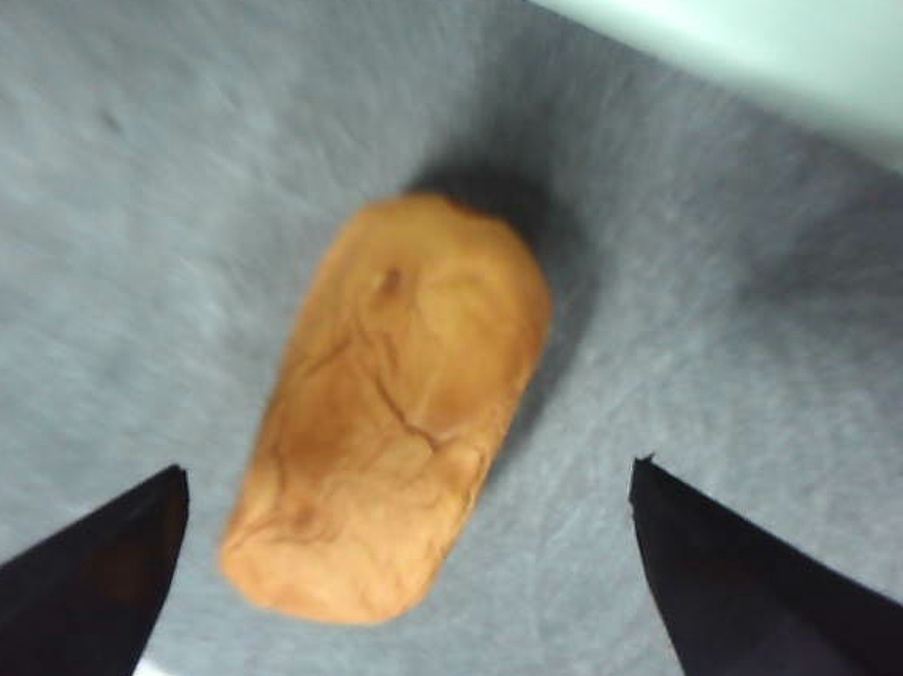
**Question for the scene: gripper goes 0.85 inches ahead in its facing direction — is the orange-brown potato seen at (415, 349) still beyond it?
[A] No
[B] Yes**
[A] No

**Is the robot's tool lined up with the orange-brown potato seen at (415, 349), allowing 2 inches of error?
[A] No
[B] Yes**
[B] Yes

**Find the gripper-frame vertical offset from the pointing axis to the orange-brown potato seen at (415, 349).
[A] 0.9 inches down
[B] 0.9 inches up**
[B] 0.9 inches up

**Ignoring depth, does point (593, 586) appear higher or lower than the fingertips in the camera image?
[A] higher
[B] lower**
[B] lower

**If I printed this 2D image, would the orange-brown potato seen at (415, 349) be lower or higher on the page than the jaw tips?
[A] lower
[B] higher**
[B] higher

